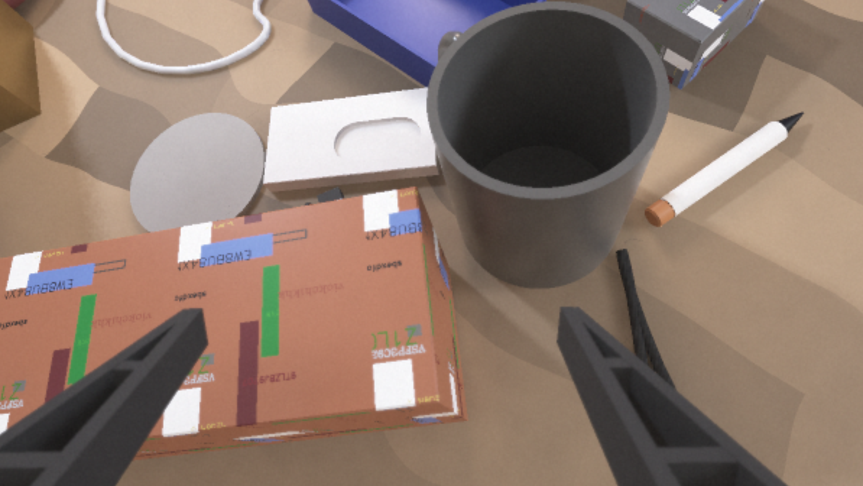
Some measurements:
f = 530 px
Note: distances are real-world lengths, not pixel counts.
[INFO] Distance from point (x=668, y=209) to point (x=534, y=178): 7.2 centimeters
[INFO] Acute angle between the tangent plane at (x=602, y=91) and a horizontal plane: 90 deg
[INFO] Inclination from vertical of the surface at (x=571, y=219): 0 deg
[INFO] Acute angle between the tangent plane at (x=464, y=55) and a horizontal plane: 89 deg
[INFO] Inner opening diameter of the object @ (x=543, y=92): 8.1 centimeters
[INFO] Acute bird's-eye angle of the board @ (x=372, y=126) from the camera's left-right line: 1 deg
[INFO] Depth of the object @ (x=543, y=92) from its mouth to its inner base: 10.2 centimeters
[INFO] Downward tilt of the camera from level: 66 deg
